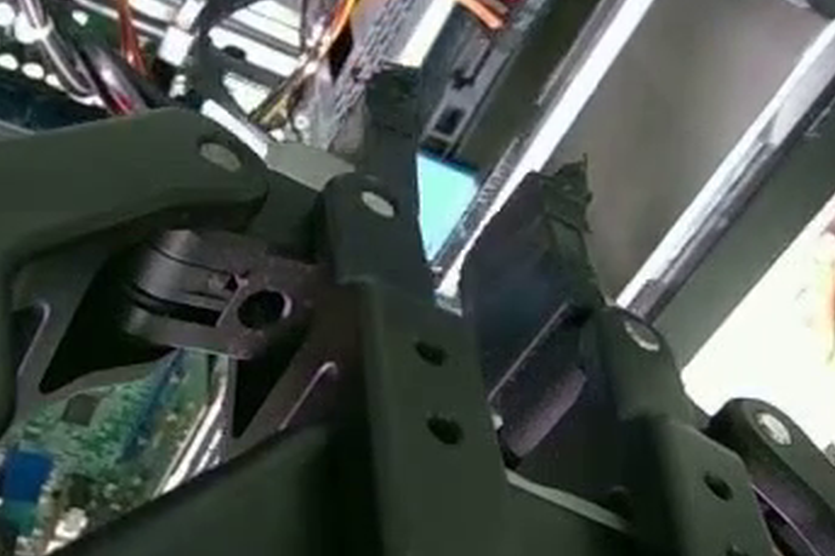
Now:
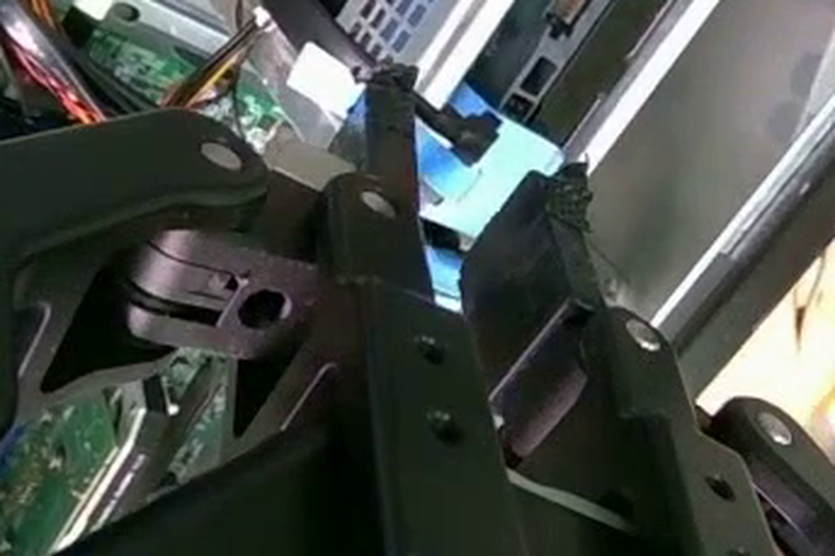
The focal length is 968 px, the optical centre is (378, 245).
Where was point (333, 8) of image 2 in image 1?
[344, 56]
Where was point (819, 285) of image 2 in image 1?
out of view
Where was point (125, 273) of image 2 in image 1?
on the gripper
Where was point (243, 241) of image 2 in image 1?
on the gripper
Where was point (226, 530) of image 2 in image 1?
on the gripper
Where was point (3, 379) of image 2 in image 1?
on the gripper
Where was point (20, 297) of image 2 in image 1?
on the gripper
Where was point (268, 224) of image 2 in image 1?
on the gripper
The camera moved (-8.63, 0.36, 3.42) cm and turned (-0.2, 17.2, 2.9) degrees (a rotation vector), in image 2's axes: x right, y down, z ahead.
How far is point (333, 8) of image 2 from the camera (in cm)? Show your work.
Same point in image 1: (344, 56)
Lens distortion: small
With the camera's turn undone = (344, 56) rotated by (0.2, -17.2, -2.9) degrees = (30, 51)
Shift in x = 30 - 333 = -303 px
Pixels from centre = 30 - 378 = -348 px
Depth = (focal length * move right - pixels from centre * move ahead) / shift = (968 * (-8.63) - (-348) * 3.42) / (-303) = (-8353.84 - (-1190.16)) / (-303) = -7163.68 / (-303) = 23.6 cm
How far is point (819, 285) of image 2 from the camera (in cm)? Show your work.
Same point in image 1: out of view, so can't triangulate
Depth: about 44.5 cm
